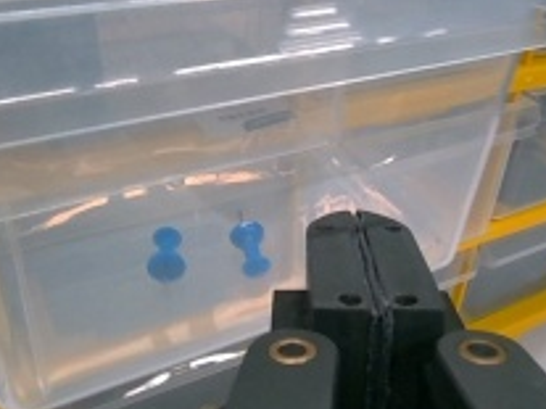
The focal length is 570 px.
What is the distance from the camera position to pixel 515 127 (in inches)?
10.15

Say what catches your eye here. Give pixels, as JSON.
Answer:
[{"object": "clear drawer", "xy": [170, 135]}]

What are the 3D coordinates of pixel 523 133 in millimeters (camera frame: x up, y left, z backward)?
(33, -116, -261)

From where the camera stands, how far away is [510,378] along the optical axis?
6.9 centimetres

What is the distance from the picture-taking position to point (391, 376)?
84 millimetres

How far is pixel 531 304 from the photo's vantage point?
1.317 ft

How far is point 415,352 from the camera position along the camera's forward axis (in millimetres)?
83

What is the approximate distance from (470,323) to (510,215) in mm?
95

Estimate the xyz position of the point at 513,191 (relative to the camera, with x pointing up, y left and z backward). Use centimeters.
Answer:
(0.7, -13.6, -32.0)

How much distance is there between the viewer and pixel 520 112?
262 mm

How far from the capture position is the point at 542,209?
1.099 ft

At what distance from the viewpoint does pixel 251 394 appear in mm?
66
